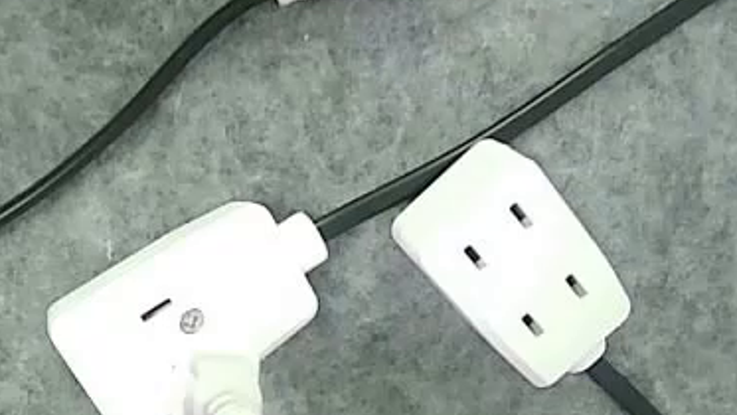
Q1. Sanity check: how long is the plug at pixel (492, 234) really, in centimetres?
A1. 5.2

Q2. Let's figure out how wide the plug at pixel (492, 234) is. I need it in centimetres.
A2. 3.0

